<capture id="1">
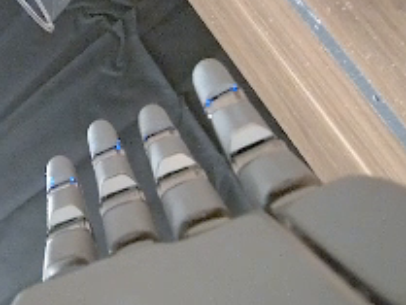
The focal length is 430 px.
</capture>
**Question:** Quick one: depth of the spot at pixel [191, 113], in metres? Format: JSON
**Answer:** {"value_m": 0.528}

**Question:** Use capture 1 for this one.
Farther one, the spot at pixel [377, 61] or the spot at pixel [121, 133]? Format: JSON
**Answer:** {"value": "spot at pixel [121, 133]"}

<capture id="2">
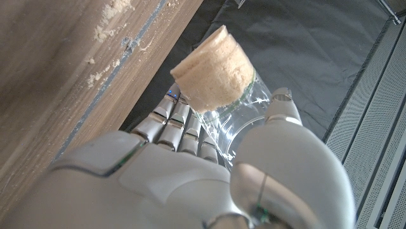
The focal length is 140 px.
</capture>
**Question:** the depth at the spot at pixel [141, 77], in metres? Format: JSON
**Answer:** {"value_m": 0.407}

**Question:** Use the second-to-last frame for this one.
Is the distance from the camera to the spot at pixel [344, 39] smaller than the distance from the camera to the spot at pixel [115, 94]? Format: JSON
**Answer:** {"value": true}

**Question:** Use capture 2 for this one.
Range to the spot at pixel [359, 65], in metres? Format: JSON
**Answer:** {"value_m": 0.762}

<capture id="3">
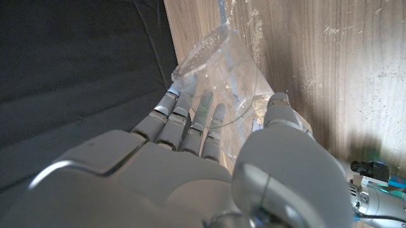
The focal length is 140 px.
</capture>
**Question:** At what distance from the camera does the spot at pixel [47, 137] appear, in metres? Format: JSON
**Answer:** {"value_m": 0.352}

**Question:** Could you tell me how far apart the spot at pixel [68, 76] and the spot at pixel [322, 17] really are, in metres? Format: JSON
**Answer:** {"value_m": 0.587}

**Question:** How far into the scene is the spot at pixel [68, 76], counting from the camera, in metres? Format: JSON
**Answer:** {"value_m": 0.372}

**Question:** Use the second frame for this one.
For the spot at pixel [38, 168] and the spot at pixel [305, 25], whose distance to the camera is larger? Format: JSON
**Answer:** {"value": "spot at pixel [305, 25]"}

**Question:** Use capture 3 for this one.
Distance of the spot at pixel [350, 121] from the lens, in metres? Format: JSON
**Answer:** {"value_m": 0.266}

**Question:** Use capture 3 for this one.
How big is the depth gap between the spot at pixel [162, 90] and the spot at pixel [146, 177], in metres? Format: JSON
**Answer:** {"value_m": 0.495}

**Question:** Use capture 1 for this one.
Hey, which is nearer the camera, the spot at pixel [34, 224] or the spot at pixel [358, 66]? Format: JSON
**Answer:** {"value": "spot at pixel [358, 66]"}

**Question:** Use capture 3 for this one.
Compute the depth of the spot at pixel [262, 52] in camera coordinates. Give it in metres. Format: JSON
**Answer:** {"value_m": 0.341}

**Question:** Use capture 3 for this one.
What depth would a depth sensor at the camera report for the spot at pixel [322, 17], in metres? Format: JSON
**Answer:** {"value_m": 0.250}

